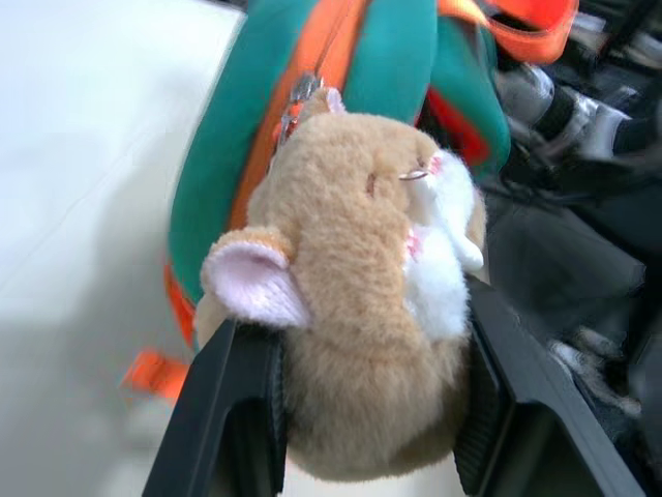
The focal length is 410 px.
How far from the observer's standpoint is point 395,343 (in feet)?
0.211

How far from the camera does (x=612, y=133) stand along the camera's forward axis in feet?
1.170

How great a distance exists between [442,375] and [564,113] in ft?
1.123

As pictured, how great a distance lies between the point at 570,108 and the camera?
0.332 meters

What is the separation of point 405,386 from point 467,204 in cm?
4.5

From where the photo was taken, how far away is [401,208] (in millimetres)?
76

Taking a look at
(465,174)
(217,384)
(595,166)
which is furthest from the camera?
(595,166)

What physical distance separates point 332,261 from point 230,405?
0.089 feet

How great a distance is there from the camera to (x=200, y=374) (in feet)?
0.214

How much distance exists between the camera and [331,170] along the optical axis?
0.075 meters

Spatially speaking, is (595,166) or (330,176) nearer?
(330,176)

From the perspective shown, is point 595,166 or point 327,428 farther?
point 595,166

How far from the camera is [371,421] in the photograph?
66 mm

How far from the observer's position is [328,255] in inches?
2.68

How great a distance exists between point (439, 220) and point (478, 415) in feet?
0.118

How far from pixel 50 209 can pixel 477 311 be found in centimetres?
42.5

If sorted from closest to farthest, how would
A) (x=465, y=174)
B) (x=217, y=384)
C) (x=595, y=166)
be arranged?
(x=217, y=384)
(x=465, y=174)
(x=595, y=166)

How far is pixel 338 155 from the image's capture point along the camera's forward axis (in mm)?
78

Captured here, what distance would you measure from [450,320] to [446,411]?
16mm

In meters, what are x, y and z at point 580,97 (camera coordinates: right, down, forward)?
(0.215, -0.132, 0.346)

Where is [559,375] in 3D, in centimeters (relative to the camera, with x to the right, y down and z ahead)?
(3.6, 2.0, 6.3)

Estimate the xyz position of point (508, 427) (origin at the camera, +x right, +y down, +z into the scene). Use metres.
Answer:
(0.027, 0.027, 0.061)

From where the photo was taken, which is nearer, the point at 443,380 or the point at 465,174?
the point at 443,380
